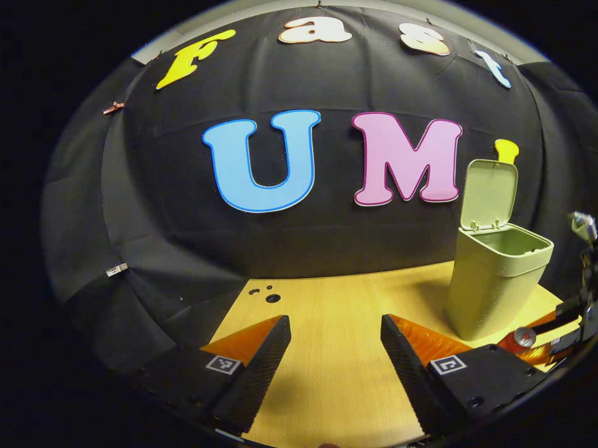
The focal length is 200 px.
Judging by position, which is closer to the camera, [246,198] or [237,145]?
[237,145]

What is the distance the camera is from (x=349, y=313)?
501 millimetres

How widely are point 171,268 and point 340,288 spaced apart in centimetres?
62.7

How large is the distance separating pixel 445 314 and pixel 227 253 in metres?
0.717

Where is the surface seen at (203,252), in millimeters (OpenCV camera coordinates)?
(-344, 112, 646)

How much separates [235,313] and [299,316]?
0.701ft

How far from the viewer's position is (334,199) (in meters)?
0.555

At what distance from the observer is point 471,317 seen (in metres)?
0.264

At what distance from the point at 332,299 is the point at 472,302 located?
0.413m

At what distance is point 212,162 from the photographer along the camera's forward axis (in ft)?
1.684

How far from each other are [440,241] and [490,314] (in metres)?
0.397

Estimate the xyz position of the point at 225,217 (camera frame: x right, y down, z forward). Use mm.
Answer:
(-230, -24, 588)

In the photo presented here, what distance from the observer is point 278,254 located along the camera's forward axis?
65.4cm

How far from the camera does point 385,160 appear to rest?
49.1 centimetres

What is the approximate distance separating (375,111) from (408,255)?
0.549 metres

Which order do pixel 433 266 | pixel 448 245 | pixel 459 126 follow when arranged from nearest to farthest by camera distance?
pixel 459 126, pixel 448 245, pixel 433 266

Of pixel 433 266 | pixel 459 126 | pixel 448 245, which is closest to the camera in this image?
pixel 459 126

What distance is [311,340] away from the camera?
1.396 ft

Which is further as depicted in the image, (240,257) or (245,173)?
(240,257)

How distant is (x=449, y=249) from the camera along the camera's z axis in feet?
1.851

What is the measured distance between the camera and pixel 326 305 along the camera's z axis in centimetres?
55.7

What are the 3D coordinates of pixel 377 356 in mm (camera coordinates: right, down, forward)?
(162, 342, 329)

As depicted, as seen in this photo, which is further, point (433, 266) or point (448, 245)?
point (433, 266)
